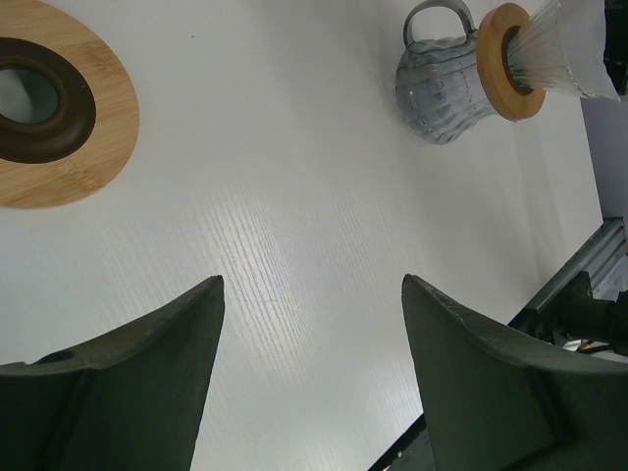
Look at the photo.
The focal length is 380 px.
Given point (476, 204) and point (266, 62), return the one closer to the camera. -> That would be point (266, 62).
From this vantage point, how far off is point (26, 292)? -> Roughly 22.0 centimeters from the viewpoint.
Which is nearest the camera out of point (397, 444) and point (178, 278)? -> I'd say point (178, 278).
